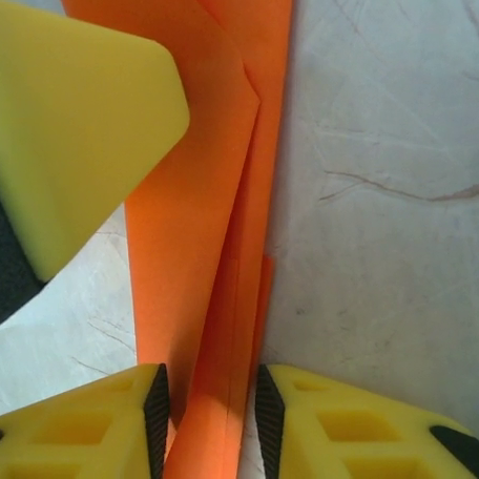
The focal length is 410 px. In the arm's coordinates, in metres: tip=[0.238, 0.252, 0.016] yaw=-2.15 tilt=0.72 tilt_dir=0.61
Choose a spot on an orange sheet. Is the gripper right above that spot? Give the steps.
Orange sheet: pixel (178, 211)
Where the gripper would land: (221, 378)
Gap right in the picture ≈ -0.011 m
Gap up in the picture ≈ 0.038 m
Picture right, in the arm's axes = (cos(yaw), sin(yaw)) = (cos(-2.15), sin(-2.15)) = (-0.547, -0.837)
Picture up, in the arm's axes = (-sin(yaw), cos(yaw)) = (0.837, -0.547)
Move = gap right × picture right + gap up × picture up = -0.011 × (-0.547, -0.837) + 0.038 × (0.837, -0.547) = (0.038, -0.012) m
New position = tip + move = (0.238, 0.252) + (0.038, -0.012) = (0.276, 0.240) m
Length of the move = √(0.038² + (-0.012)²) = 0.040 m
Lined up (within 0.02 m)? 0.040 ≥ 0.02, so no
